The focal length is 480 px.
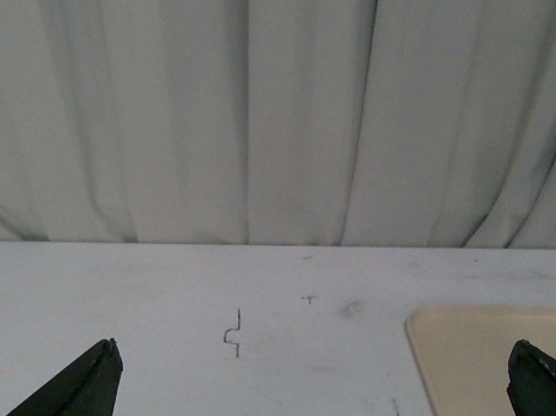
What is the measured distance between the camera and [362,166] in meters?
0.54

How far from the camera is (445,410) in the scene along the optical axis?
39.3cm

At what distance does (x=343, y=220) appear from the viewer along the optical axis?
0.59 meters

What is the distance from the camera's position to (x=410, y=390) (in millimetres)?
413

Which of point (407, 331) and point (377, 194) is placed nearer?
point (407, 331)

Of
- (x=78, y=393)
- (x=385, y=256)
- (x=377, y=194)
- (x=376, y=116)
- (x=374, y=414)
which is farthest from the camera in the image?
(x=385, y=256)

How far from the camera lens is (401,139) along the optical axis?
523 millimetres

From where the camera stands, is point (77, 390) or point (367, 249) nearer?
point (77, 390)

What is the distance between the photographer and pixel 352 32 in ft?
1.53

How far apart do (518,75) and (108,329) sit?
488 mm

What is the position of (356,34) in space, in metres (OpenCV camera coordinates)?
(0.075, -0.164, 0.468)

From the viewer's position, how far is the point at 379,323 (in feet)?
1.62

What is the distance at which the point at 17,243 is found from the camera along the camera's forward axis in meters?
0.62

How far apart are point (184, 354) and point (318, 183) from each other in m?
0.24

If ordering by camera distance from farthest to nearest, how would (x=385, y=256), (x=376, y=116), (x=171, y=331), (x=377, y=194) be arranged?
1. (x=385, y=256)
2. (x=377, y=194)
3. (x=376, y=116)
4. (x=171, y=331)

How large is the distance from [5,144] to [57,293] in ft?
0.60

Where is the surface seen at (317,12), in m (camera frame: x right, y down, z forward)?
(0.036, -0.180, 0.455)

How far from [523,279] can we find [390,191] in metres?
0.20

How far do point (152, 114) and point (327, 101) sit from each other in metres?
0.18

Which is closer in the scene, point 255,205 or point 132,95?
point 132,95

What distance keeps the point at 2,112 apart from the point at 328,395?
451mm

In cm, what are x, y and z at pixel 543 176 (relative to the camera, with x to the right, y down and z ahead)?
(30.2, -3.5, 55.5)

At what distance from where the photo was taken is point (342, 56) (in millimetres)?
478
